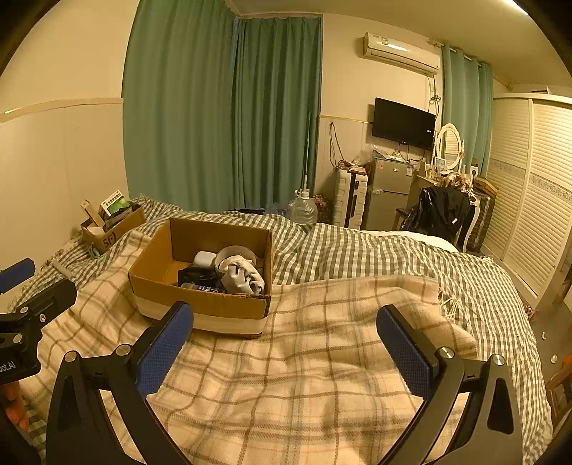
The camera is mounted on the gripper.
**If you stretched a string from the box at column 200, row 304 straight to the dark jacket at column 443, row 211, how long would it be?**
Roughly 1447 mm

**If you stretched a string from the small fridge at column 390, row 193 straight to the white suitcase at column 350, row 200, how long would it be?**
Roughly 395 mm

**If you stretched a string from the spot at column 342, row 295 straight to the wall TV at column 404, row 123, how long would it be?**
Roughly 2259 mm

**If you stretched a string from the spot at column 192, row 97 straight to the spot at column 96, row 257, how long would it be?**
Roughly 1331 mm

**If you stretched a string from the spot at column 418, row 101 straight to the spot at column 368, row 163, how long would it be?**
Roughly 1011 mm

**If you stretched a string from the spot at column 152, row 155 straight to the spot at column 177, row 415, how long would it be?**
Roughly 1266 mm

